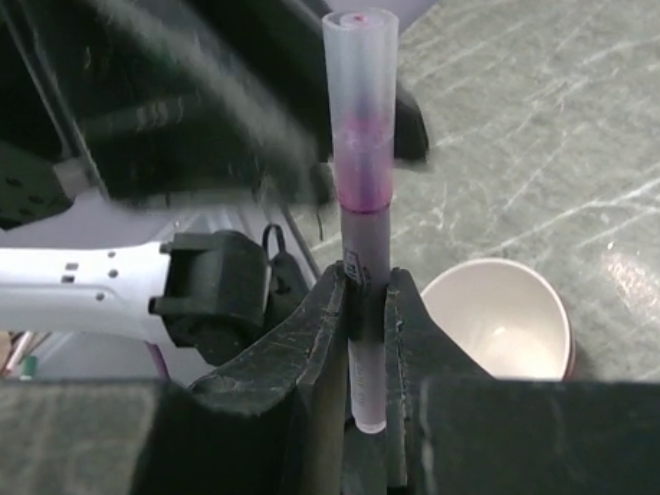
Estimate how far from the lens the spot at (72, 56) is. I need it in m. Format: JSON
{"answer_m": 0.144}
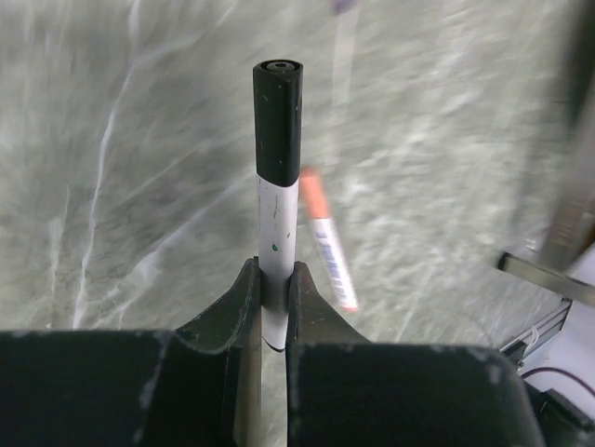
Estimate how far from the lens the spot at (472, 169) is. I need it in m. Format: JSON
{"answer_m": 0.322}
